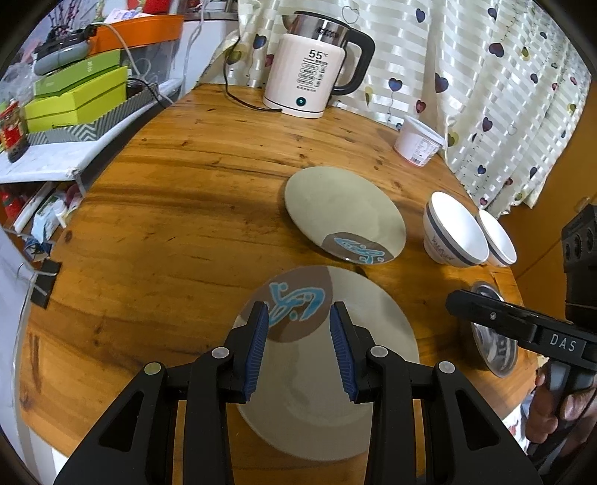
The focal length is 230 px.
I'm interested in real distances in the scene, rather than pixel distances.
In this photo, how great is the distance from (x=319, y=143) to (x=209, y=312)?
330mm

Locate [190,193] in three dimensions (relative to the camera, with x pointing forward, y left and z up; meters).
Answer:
(0.225, 0.115, 0.061)

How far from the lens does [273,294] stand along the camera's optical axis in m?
0.162

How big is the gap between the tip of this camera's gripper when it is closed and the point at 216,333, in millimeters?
69

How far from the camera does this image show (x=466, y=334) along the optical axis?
0.210m

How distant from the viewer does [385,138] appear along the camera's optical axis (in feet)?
1.662

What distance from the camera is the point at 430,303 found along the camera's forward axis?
22.6cm

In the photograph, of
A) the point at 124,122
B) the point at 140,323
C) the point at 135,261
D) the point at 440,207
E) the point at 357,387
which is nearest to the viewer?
the point at 357,387

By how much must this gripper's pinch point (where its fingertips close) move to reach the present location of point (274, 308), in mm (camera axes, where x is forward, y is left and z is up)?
(28, 15, -7)

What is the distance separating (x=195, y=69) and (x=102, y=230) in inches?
23.44

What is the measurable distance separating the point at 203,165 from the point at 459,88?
2.349ft

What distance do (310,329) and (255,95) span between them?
54.0cm

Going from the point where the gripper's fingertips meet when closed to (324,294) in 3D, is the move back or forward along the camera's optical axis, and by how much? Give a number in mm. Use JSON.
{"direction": "forward", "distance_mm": 47}

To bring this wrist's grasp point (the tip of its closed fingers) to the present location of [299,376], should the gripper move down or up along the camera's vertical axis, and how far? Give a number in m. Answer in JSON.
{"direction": "down", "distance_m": 0.057}

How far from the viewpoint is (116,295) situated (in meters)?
0.143

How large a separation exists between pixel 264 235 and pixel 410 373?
0.178 metres

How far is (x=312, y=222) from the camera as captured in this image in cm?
22.6

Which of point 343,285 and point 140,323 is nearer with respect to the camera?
point 140,323

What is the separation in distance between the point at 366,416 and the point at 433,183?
475 mm

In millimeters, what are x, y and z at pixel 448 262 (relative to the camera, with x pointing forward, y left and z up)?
(234, -184, -15)

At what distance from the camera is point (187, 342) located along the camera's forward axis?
0.471 ft

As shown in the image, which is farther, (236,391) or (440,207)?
(440,207)

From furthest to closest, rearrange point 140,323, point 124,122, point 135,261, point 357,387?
point 124,122 → point 135,261 → point 140,323 → point 357,387

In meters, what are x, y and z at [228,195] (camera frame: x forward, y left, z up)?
(0.236, 0.074, 0.059)

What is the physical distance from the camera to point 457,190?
0.472 metres

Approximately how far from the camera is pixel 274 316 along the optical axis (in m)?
0.156
